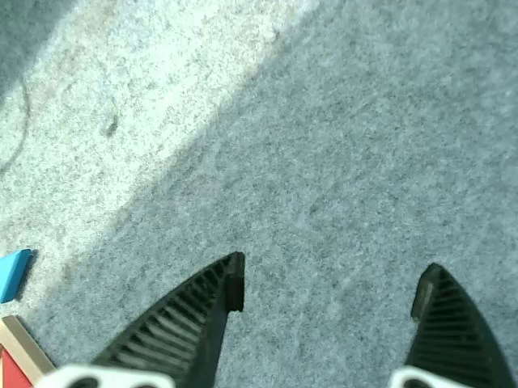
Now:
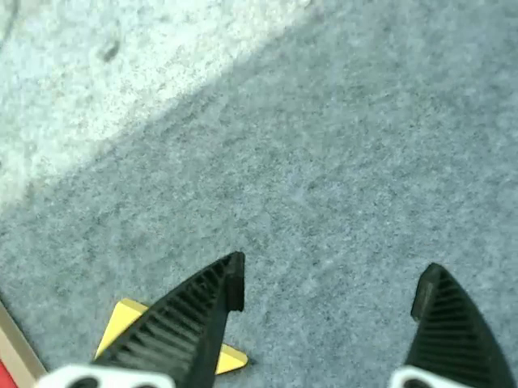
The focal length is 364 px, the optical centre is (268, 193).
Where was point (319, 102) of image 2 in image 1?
[303, 127]
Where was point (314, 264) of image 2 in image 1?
[333, 286]
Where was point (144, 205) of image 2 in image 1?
[165, 263]
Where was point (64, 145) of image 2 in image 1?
[87, 222]
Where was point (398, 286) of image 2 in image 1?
hidden
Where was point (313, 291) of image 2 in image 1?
[338, 313]
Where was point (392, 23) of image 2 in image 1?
[356, 35]
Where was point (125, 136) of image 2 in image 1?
[137, 201]
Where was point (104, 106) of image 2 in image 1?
[114, 178]
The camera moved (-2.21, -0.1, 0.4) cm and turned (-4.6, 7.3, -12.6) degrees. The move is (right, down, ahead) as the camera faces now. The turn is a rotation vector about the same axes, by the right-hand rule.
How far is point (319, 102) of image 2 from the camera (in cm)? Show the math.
Match in image 1: (303, 127)
Lens distortion: small
With the camera's turn undone = (303, 127) rotated by (4.6, -7.3, 12.6) degrees = (274, 101)
Parallax in x = 274 - 319 = -45 px
Pixels from centre = 274 - 268 = 6 px
Depth = (focal length * move right - pixels from centre * move ahead) / parallax = (364 * (-2.21) - 6 * 0.4) / (-45) = (-804.44 - 2.4) / (-45) = -806.84 / (-45) = 17.9 cm
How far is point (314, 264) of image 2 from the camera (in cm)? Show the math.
Match in image 1: (333, 286)
Lens distortion: small
With the camera's turn undone = (333, 286) rotated by (4.6, -7.3, 12.6) degrees = (268, 261)
Parallax in x = 268 - 314 = -46 px
Pixels from centre = 268 - 268 = 0 px
Depth = (focal length * move right - pixels from centre * move ahead) / parallax = (364 * (-2.21) - 0 * 0.4) / (-46) = (-804.44 - 0) / (-46) = -804.44 / (-46) = 17.5 cm
